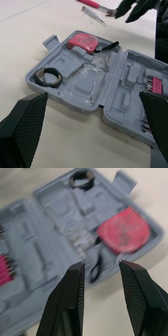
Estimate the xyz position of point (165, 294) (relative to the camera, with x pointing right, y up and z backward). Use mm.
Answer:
(37, -20, -62)

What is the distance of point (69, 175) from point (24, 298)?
21.8 cm

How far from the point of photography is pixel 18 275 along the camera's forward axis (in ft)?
0.616

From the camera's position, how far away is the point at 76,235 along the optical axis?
20.1cm

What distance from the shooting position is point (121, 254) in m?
0.166

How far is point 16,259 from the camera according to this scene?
0.201 meters

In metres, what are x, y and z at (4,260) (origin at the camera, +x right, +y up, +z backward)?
(-0.113, -0.013, -0.198)

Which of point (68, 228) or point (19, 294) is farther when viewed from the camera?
point (68, 228)

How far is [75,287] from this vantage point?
6.7 centimetres

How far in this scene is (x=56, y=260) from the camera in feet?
0.590

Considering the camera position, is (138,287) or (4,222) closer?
(138,287)

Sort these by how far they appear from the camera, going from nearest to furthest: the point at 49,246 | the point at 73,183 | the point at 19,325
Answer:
the point at 19,325 → the point at 49,246 → the point at 73,183

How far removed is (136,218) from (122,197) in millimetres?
46

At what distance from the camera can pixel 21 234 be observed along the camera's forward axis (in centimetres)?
22.2

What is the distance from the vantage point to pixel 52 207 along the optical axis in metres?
0.240

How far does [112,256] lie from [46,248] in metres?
0.089

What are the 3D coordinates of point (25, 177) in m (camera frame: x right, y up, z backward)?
(-0.132, 0.168, -0.313)

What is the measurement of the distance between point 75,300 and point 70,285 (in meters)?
0.010

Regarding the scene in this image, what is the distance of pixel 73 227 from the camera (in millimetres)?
209

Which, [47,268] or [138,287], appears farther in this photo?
[47,268]

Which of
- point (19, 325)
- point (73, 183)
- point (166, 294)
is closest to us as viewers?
point (166, 294)

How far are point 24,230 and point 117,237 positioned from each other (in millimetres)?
148

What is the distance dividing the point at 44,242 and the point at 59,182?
0.126 metres
